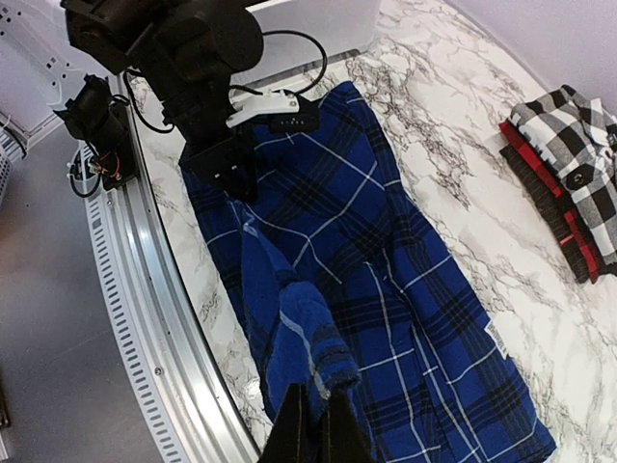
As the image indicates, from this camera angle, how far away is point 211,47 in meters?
0.213

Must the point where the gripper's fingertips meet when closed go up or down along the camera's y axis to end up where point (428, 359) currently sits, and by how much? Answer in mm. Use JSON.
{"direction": "down", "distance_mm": 97}

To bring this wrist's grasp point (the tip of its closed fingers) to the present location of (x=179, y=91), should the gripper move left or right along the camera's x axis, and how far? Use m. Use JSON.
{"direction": "left", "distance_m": 0.112}

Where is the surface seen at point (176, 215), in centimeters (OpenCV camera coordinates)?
(-17.7, -1.9, 45.2)

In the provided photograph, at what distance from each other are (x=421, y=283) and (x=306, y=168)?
20.9 cm

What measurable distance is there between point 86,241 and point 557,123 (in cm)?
71.1

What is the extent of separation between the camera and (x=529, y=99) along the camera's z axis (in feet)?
1.536

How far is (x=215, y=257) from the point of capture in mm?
408

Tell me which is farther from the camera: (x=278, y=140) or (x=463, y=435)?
(x=278, y=140)

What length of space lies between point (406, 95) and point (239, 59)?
1.142 ft

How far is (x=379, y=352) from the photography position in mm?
351

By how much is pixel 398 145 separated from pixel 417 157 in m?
0.033

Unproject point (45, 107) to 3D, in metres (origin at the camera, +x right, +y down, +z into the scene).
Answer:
(-0.575, -0.273, 0.562)

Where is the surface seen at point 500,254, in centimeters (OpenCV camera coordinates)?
(26.6, 3.4, 38.6)

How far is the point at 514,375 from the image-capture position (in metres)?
0.312

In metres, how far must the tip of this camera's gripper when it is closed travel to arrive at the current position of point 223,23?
0.242

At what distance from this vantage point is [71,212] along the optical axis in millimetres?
481

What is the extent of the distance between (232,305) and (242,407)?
4.98 inches

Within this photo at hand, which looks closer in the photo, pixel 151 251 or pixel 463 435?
pixel 463 435

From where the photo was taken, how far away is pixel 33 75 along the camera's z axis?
0.310m

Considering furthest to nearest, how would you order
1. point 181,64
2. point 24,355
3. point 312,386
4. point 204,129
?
point 24,355 > point 204,129 > point 181,64 > point 312,386

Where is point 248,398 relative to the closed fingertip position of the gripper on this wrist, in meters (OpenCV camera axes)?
(-0.064, 0.151, 0.264)

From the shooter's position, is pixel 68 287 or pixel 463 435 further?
pixel 68 287

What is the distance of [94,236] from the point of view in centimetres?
45.9

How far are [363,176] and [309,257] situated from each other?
125mm

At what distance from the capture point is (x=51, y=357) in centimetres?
39.6

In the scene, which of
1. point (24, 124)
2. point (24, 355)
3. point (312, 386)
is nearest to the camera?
point (312, 386)
